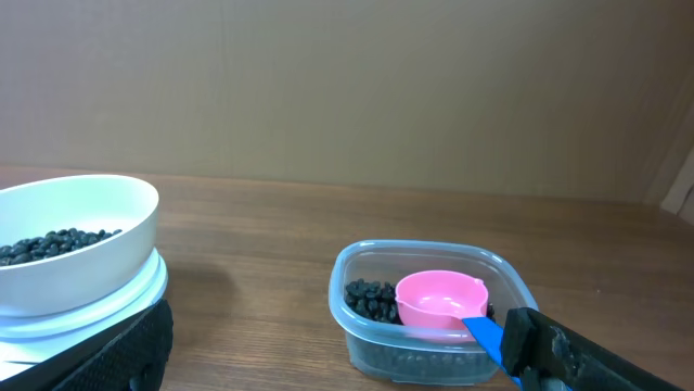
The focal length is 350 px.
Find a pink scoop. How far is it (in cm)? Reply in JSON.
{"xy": [441, 297], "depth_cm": 31.4}
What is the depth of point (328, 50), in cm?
55.2
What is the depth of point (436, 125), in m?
0.594
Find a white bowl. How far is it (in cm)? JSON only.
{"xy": [90, 202], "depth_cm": 37.7}
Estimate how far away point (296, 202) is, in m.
0.567
